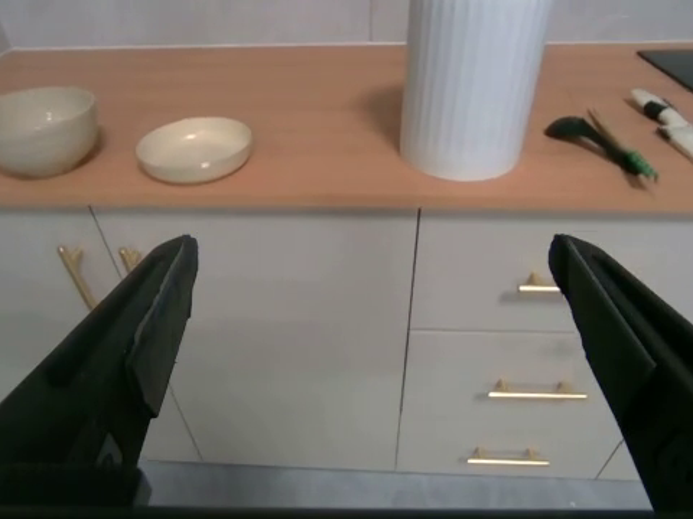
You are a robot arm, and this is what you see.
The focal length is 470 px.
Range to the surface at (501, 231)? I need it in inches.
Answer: Roughly 21.4 inches.
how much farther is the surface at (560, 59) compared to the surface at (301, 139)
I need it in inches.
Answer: Roughly 9.5 inches.
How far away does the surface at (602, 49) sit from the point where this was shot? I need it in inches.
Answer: Roughly 35.3 inches.
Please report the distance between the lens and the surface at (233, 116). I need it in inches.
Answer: Roughly 26.1 inches.
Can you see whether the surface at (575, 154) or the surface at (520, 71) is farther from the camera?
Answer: The surface at (575, 154).
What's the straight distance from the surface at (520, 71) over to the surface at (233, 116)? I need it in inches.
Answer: Roughly 15.3 inches.
